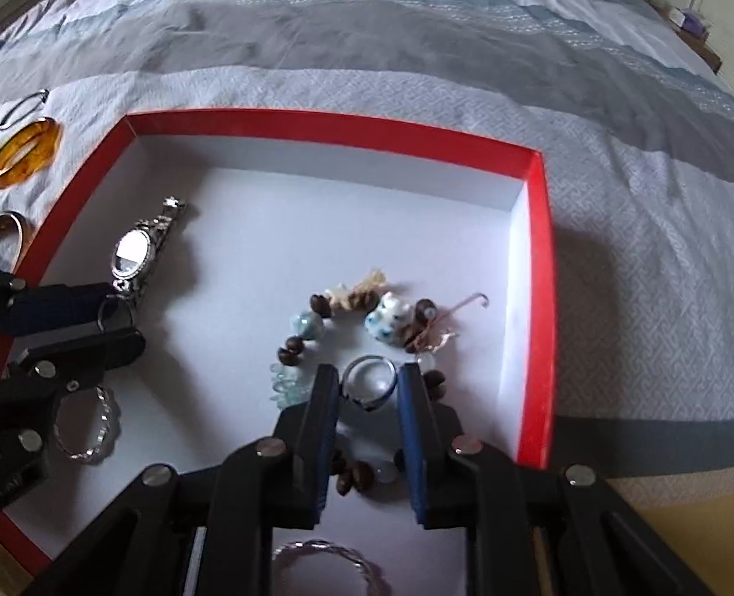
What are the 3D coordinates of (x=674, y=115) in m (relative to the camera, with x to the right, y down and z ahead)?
(0.273, -0.156, 0.219)

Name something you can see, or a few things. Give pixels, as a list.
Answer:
- beaded bracelet [359,318]
- silver ring [370,382]

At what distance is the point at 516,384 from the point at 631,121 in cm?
23.1

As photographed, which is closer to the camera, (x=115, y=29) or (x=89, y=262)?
(x=89, y=262)

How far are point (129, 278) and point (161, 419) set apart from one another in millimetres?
61

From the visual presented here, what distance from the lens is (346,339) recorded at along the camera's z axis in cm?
13.2

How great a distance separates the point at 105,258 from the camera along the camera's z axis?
15.0 centimetres

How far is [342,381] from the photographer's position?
0.12 meters

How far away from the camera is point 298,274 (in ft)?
0.47

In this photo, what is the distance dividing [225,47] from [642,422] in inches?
13.92

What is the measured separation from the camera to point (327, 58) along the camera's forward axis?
21.9 cm

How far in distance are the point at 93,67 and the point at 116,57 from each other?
29 mm

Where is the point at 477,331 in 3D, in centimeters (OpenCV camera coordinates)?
(4.0, 1.2, 13.2)

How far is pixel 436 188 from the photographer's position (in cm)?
15.6

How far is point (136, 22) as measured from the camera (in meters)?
0.29

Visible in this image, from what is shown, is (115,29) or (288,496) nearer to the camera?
(288,496)

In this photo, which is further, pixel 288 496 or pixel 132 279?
pixel 132 279

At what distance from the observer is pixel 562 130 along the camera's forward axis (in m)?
0.19
